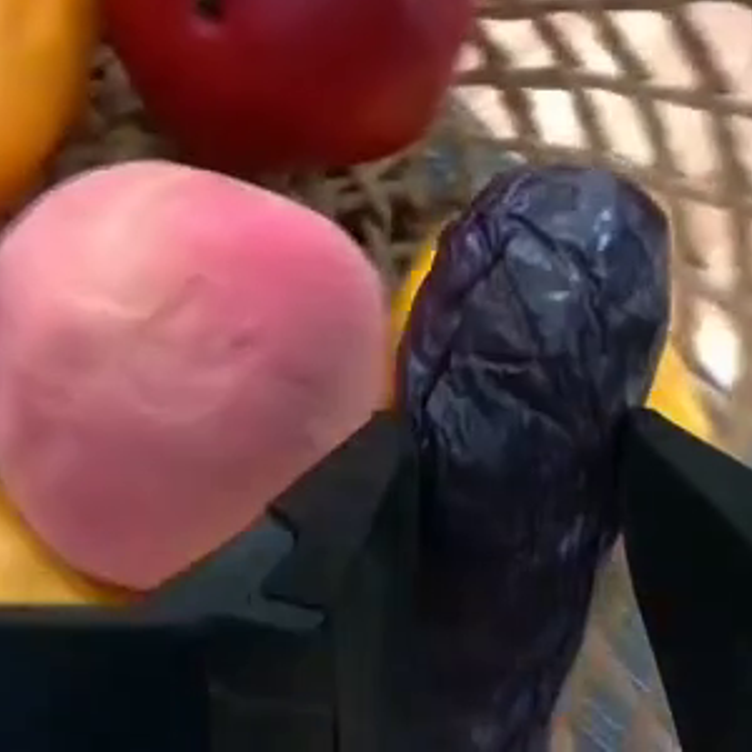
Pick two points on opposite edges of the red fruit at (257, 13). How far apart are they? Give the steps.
Physical size ≈ 7.4 cm
Opposite edges: (101, 13), (472, 13)
Size in pixels = 472 - 101 = 371 px
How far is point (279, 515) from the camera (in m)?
0.073
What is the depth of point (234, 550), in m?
0.067
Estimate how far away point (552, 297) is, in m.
0.092
